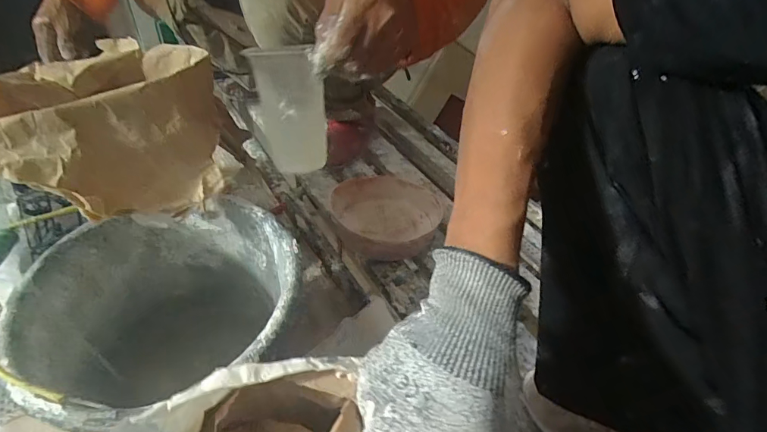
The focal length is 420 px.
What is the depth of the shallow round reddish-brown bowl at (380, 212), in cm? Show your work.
Endpoints: (331, 211), (445, 211)
True span ~ 22.4 cm
Span in the image = 445 - 331 = 114 px
Depth = focal length * true span / span in the image = 420 * 22.4 / 114 = 82.5 cm
